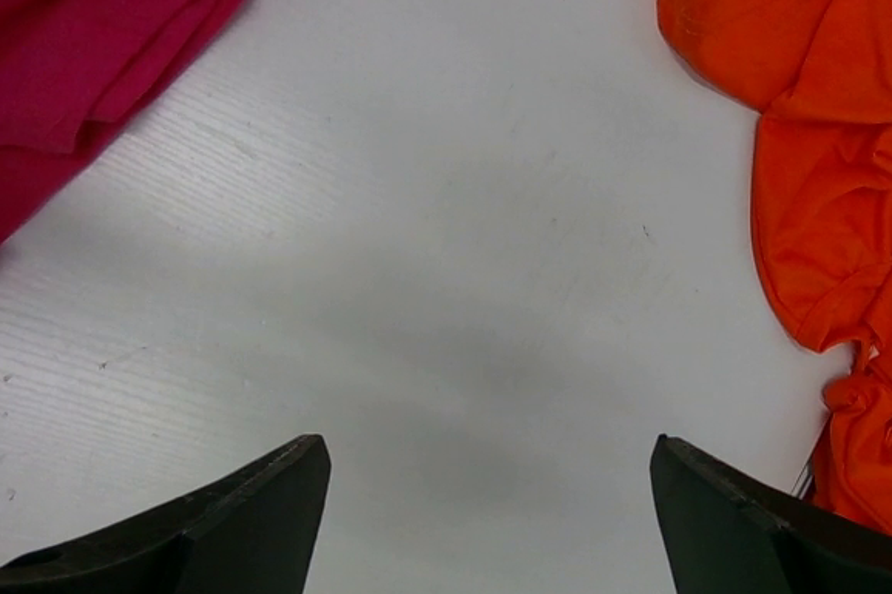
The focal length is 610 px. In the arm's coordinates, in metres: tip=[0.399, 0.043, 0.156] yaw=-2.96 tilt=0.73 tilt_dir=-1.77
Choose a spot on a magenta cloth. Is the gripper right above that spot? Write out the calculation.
Magenta cloth: pixel (84, 62)
Spot straight below the gripper: (389, 352)
Gap right in the picture ~ -0.114 m
Gap up in the picture ~ 0.122 m
Picture right, in the arm's axes = (cos(yaw), sin(yaw)) = (cos(-2.96), sin(-2.96)) = (-0.984, -0.181)
Picture up, in the arm's axes = (-sin(yaw), cos(yaw)) = (0.181, -0.984)
Move = gap right * picture right + gap up * picture up = -0.114 * (-0.984, -0.181) + 0.122 * (0.181, -0.984) = (0.134, -0.099) m
Target = tip + move = (0.399, 0.043) + (0.134, -0.099) = (0.533, -0.056) m
Length of the move = sqrt(0.134**2 + (-0.099)**2) = 0.167 m
Lined up (within 0.02 m)? 0.167 >= 0.02, so no
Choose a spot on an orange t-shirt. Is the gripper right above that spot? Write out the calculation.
Orange t-shirt: pixel (866, 88)
Spot straight below the gripper: (389, 352)
Gap right in the picture ~ 0.251 m
Gap up in the picture ~ 0.130 m
Picture right, in the arm's axes = (cos(yaw), sin(yaw)) = (cos(-2.96), sin(-2.96)) = (-0.984, -0.181)
Picture up, in the arm's axes = (-sin(yaw), cos(yaw)) = (0.181, -0.984)
Move = gap right * picture right + gap up * picture up = 0.251 * (-0.984, -0.181) + 0.130 * (0.181, -0.984) = (-0.223, -0.173) m
Target = tip + move = (0.399, 0.043) + (-0.223, -0.173) = (0.176, -0.130) m
Length of the move = sqrt((-0.223)**2 + (-0.173)**2) = 0.282 m
Lined up (within 0.02 m)? 0.282 >= 0.02, so no
